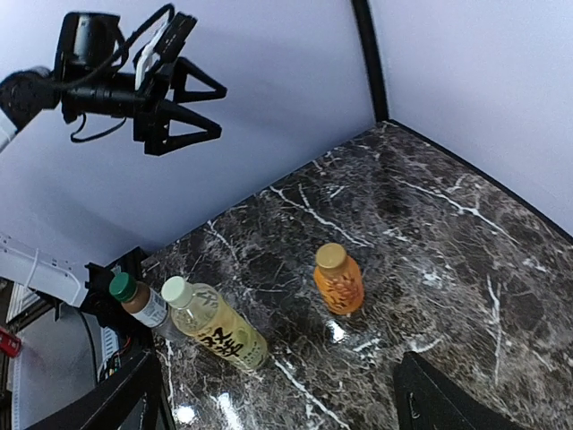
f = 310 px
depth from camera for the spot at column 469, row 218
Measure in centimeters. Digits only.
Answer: 47
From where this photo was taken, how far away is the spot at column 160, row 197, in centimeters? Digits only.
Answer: 66
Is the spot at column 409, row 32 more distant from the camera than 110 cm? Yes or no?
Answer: no
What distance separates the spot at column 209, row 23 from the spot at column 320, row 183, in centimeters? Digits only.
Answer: 40
